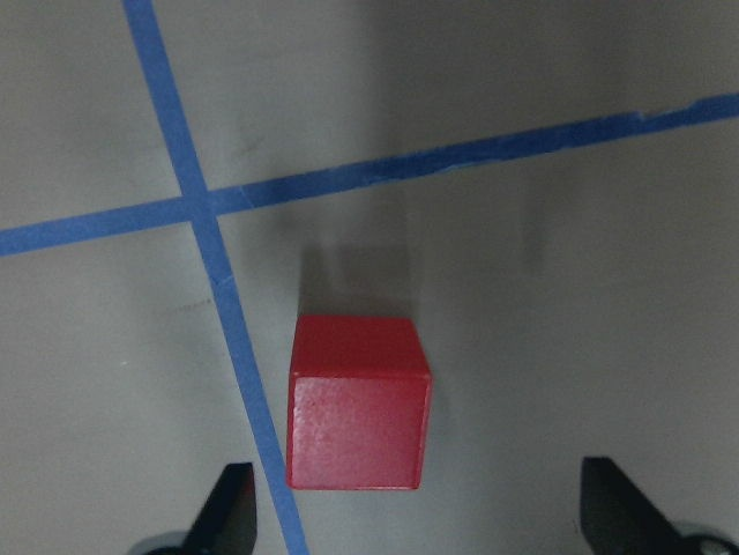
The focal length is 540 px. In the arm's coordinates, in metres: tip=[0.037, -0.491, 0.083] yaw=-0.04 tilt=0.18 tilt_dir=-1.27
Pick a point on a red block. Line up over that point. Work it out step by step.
Red block: pixel (359, 405)
Going straight down, the gripper lands at: (402, 417)
Offset right in the picture ≈ -0.014 m
Offset up in the picture ≈ 0.004 m
Picture right, in the arm's axes = (cos(yaw), sin(yaw)) = (cos(-0.04), sin(-0.04)) = (0.999, -0.040)
Picture up, in the arm's axes = (-sin(yaw), cos(yaw)) = (0.040, 0.999)
Move = offset right · picture right + offset up · picture up = -0.014 · (0.999, -0.040) + 0.004 · (0.040, 0.999) = (-0.014, 0.005) m
New position = tip + move = (0.037, -0.491) + (-0.014, 0.005) = (0.023, -0.486) m
Distance to move = √((-0.014)² + 0.005²) = 0.015 m
Lined up before the move (within 0.02 m)? 0.015 < 0.02, so yes
